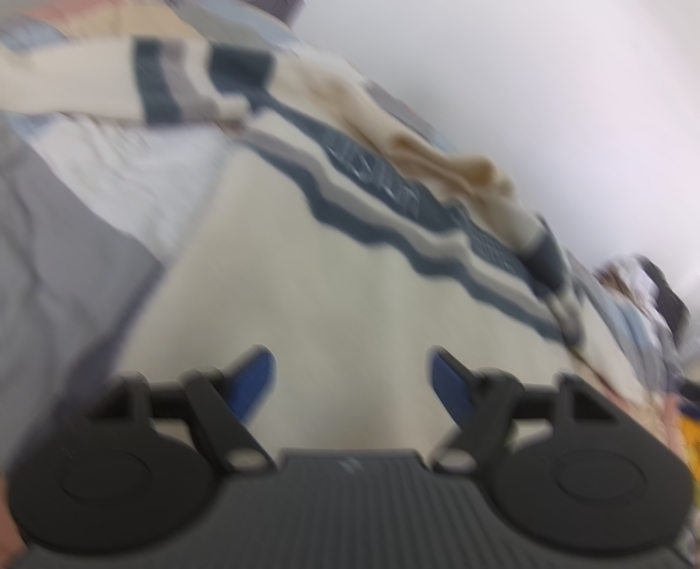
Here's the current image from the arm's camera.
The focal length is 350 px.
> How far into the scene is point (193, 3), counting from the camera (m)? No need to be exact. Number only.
0.51
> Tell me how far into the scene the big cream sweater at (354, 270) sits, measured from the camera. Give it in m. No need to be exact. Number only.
0.27
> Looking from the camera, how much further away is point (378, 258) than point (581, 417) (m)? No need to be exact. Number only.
0.22
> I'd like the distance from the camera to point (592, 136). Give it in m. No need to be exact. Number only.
0.98
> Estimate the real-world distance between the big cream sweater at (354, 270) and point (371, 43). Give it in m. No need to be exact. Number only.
1.11
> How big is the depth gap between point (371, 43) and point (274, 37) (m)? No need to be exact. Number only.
0.43
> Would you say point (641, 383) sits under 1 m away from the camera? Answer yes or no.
yes
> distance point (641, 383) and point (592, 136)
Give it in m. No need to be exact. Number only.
0.87
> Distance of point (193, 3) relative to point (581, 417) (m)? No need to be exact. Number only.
0.85
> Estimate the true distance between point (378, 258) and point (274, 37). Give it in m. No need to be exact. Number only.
0.60
